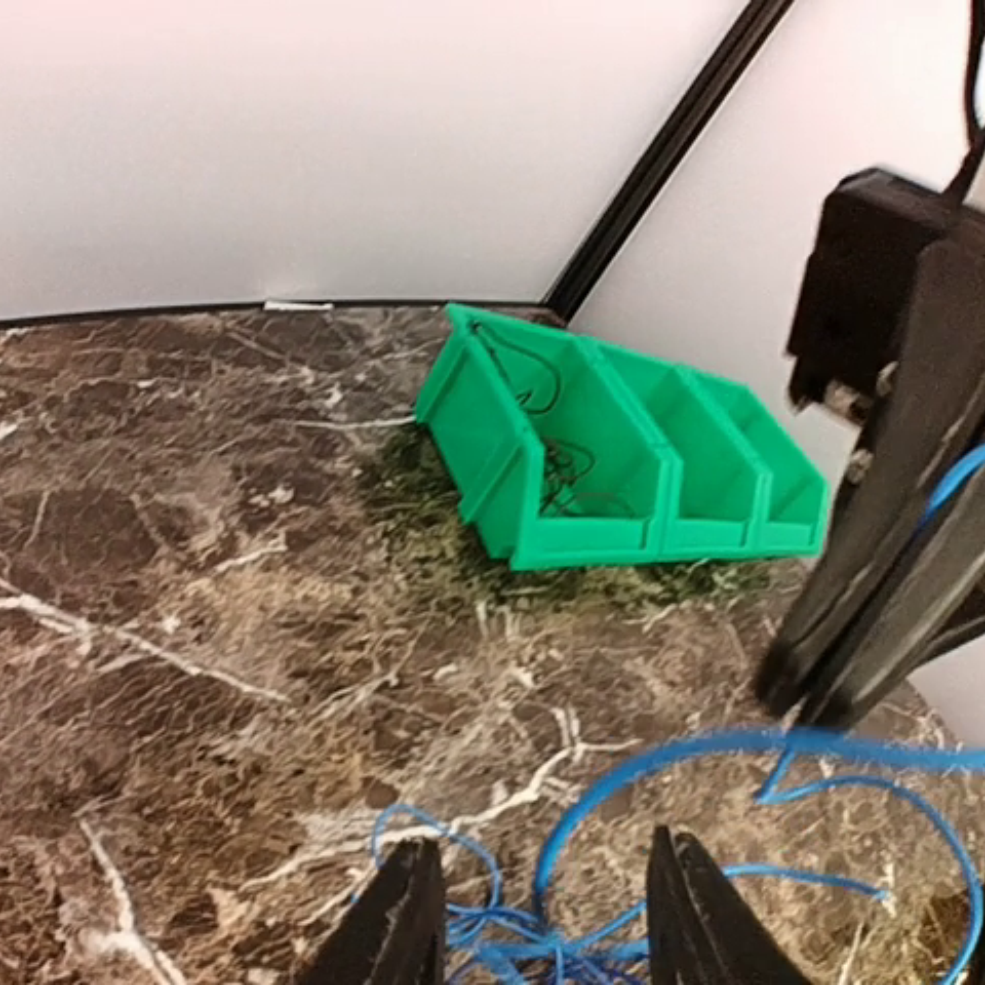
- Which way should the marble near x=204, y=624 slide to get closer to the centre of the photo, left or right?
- right
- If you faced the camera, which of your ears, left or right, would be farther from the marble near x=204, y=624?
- left
